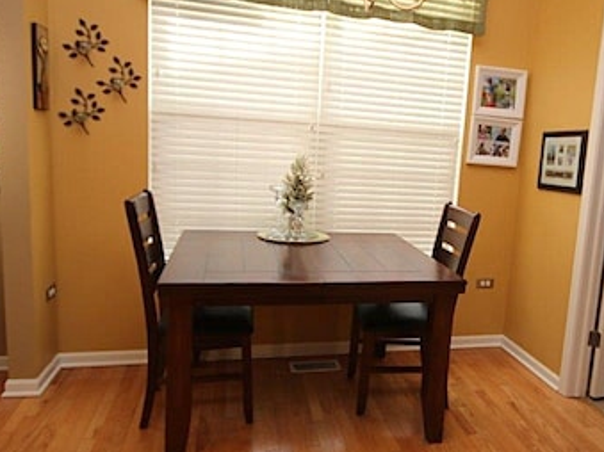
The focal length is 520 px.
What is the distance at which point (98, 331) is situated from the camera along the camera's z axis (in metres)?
3.15

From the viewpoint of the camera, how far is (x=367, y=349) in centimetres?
245

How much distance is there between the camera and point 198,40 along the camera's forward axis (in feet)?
9.69

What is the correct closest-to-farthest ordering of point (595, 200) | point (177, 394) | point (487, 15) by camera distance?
point (177, 394), point (595, 200), point (487, 15)

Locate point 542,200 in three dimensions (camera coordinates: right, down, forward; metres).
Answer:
(1.51, -0.16, 3.01)

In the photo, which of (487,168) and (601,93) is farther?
(487,168)

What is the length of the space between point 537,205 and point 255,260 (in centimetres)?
184

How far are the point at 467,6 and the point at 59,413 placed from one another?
307 centimetres

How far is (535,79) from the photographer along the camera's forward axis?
3090 millimetres

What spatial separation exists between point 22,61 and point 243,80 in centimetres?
102

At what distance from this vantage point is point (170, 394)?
2140mm

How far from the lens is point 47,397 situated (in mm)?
2812

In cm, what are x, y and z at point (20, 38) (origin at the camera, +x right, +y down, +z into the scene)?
(-123, -85, 255)

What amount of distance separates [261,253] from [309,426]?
0.85m

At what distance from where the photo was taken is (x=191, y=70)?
298 cm

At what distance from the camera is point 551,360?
9.38 feet

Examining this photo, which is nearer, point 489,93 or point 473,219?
point 473,219

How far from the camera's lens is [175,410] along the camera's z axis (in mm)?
2145

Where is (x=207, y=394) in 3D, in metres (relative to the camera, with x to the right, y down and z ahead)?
(-0.47, 0.88, 2.83)

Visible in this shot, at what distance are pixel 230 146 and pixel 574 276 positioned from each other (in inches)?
82.1

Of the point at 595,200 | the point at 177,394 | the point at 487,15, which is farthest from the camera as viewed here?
the point at 487,15

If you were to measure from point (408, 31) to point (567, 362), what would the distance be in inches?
84.9

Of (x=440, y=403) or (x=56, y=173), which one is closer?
(x=440, y=403)
